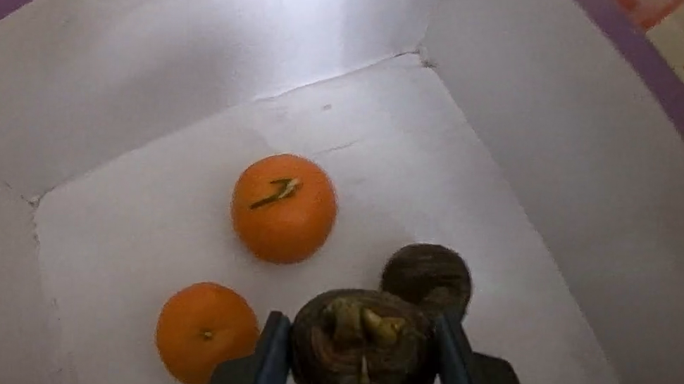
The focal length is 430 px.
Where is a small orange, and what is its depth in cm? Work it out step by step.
Pixel: (282, 209)
Opposite edges: (284, 154), (284, 263)
Size in pixels = 263 − 154 = 109 px
Actual size ≈ 4.5 cm
Depth = focal length × actual size ÷ size in pixels = 430 × 4.5 ÷ 109 = 17.8 cm
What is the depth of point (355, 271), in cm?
20.0
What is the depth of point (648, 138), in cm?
14.8
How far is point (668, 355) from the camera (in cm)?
16.7
